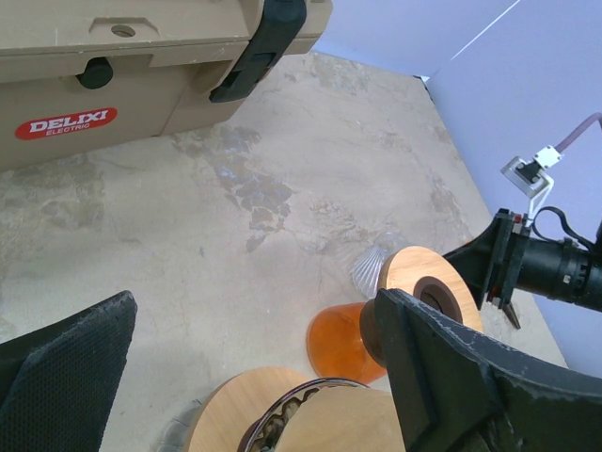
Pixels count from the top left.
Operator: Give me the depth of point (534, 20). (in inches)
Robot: Somewhere near 31.1 inches.
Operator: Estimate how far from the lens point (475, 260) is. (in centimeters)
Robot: The depth is 41.5 centimeters.
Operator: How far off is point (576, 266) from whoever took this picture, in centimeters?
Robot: That's 38.7 centimeters.
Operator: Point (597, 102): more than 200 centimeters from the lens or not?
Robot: no
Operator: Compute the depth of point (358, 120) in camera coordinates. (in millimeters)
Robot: Roughly 683 millimeters from the viewpoint.
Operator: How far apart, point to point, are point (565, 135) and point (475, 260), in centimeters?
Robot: approx 50.5 centimeters
